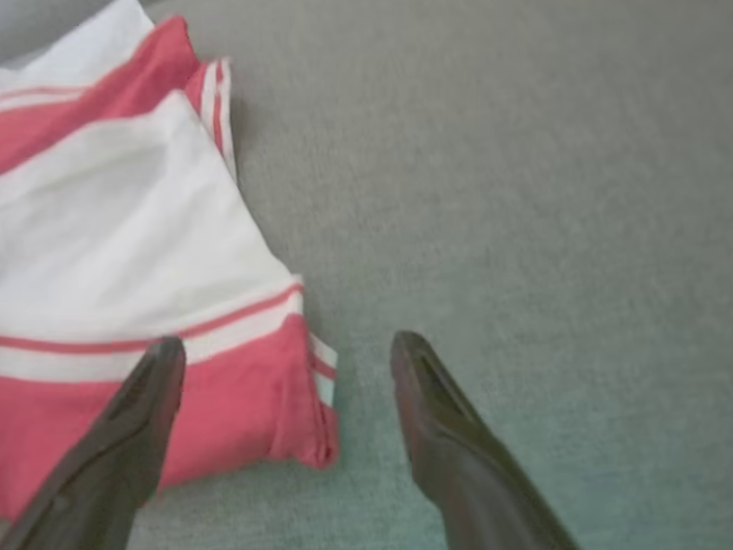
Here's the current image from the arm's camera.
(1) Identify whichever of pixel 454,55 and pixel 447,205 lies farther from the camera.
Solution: pixel 454,55
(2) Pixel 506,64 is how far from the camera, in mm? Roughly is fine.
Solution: approximately 232mm
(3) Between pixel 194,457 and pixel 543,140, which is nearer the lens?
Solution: pixel 194,457
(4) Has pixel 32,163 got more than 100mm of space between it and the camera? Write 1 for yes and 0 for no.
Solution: 1
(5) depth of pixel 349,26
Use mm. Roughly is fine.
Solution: approximately 267mm
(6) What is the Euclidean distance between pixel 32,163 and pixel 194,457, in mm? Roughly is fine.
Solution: approximately 142mm
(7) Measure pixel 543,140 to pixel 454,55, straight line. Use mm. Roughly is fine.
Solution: approximately 64mm
